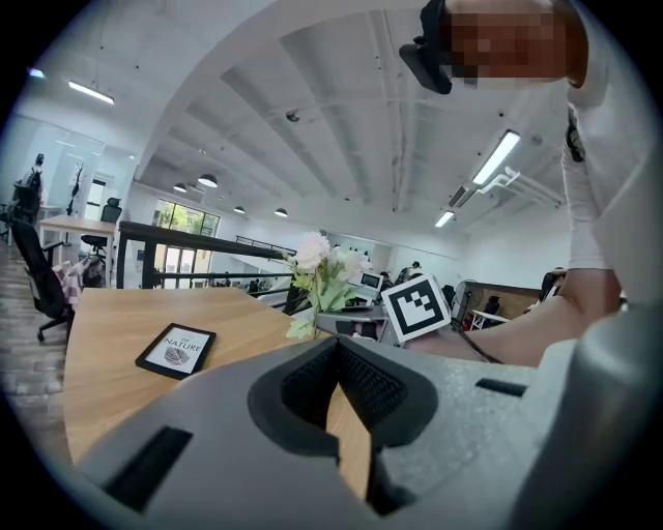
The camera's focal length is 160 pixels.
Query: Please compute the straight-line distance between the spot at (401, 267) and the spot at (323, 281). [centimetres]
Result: Best guess: 568.3 centimetres.
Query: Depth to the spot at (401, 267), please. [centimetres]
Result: It's about 538.2 centimetres away.
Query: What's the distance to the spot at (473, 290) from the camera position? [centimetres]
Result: Maybe 346.0 centimetres.
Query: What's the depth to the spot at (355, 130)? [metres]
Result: Looks like 2.530 metres.
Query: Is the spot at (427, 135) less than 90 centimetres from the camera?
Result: No
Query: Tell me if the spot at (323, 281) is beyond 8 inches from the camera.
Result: Yes
